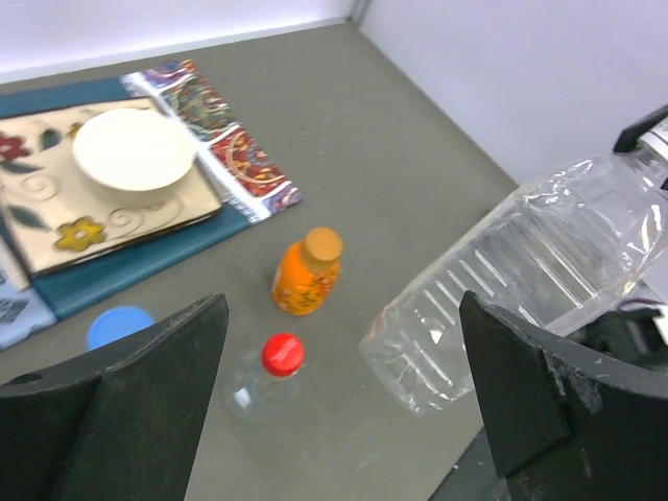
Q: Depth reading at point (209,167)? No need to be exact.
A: About 549mm
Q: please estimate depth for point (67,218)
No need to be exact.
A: About 437mm
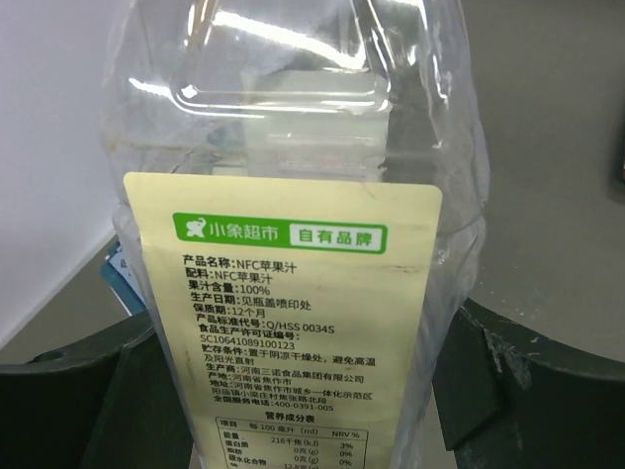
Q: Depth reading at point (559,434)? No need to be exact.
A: About 60mm
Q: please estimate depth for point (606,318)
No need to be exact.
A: About 382mm
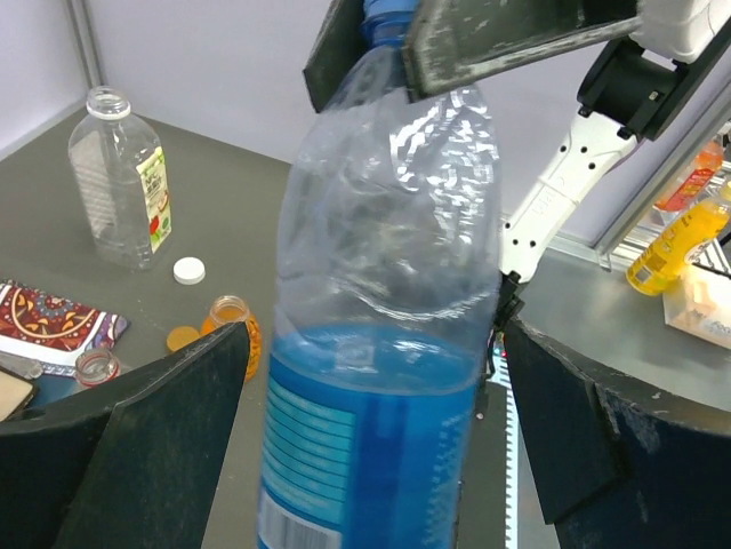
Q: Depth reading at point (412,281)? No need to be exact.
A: About 111mm
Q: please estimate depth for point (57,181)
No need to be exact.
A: About 674mm
